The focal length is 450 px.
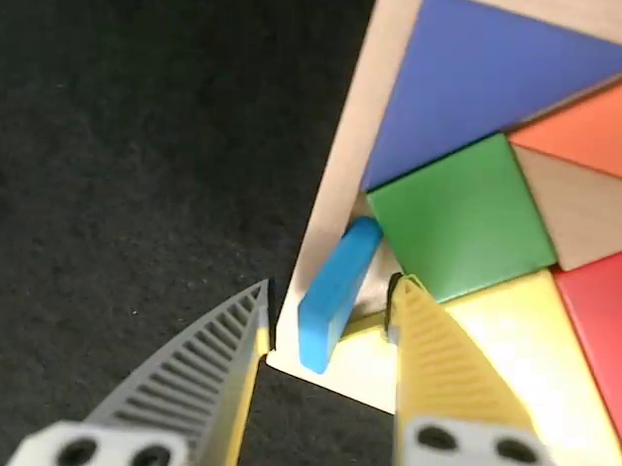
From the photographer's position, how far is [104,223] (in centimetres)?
13.4

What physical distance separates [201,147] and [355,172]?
4.2 centimetres

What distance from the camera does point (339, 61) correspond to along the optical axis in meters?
0.110

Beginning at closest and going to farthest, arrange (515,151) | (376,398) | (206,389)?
1. (206,389)
2. (515,151)
3. (376,398)

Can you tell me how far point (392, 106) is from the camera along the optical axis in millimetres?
111

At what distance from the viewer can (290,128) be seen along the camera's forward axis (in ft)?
0.383

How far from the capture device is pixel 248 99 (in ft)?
0.380

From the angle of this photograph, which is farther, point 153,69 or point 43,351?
point 43,351

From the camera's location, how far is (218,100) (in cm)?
11.7

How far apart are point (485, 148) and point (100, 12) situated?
0.102m

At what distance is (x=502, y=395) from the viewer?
87mm

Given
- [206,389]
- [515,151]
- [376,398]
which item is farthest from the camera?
[376,398]

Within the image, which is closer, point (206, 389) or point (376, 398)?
point (206, 389)

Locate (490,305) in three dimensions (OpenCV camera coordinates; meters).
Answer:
(0.047, 0.019, 0.120)

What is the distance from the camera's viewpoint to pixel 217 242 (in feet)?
0.429

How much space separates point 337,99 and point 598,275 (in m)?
0.076

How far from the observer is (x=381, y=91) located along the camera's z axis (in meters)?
0.111

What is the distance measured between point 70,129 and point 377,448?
0.434ft

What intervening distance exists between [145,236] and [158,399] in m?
0.062

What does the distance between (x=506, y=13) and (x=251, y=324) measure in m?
0.090

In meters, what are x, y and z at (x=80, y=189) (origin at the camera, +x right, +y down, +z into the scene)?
(-0.068, -0.013, 0.132)

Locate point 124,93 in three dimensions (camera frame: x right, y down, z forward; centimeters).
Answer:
(-5.0, -3.8, 12.0)

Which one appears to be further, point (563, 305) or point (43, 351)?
point (43, 351)
